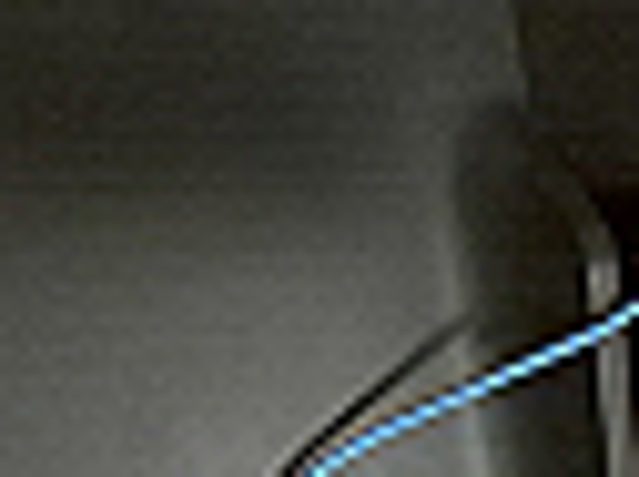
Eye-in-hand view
Question: Report the depth value at pixel <167, 421>.
Answer: It's 31 centimetres away.

Question: Depth of pixel <410, 147> from the viewer?
Answer: Close to 31 centimetres.

Question: depth of pixel <86, 35>
Answer: Roughly 30 centimetres.

Question: How far is pixel <349, 147> from where the picture was taken?
Answer: Roughly 31 centimetres.

